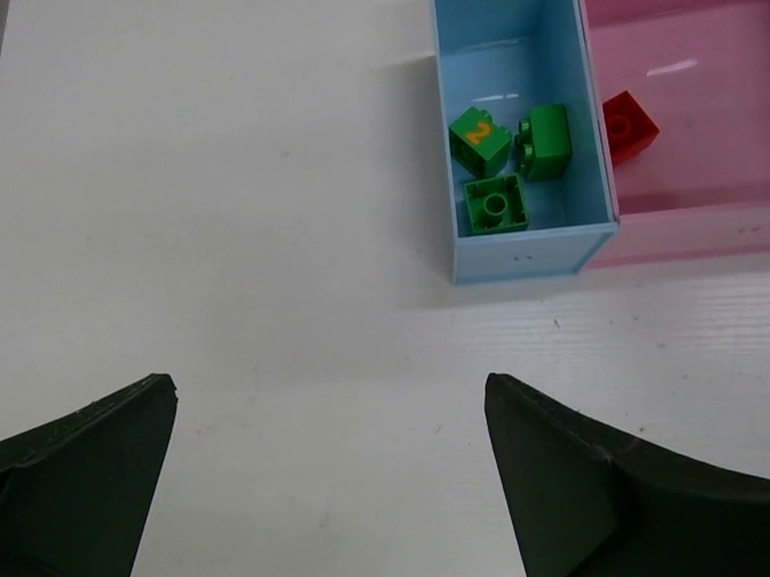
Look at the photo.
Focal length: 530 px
A ruler laid along the green brick at (546,136) would read about 41 millimetres.
From where the picture was taken, the wide pink bin is about 318 millimetres away.
In reality, the green brick at (546,136) is 29 millimetres wide.
